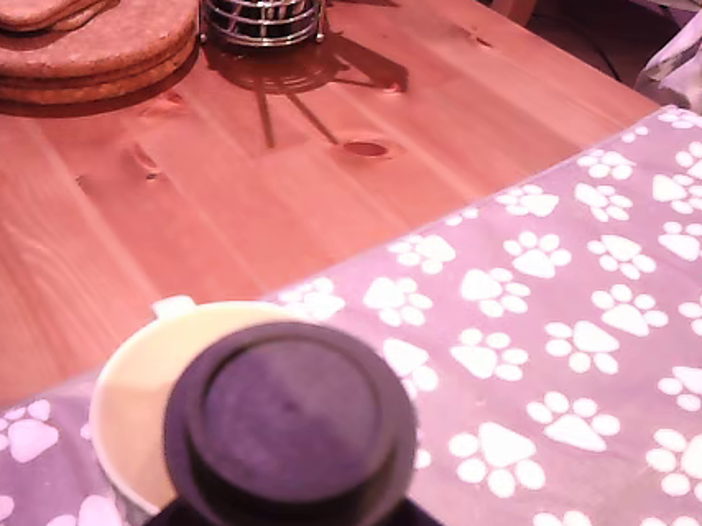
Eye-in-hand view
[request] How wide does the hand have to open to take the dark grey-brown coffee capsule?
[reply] 3.4 centimetres
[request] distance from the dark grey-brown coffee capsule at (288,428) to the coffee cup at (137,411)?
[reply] 13.4 centimetres
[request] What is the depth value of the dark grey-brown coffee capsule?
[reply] 9.9 centimetres
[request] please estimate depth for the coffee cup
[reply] 22.6 centimetres
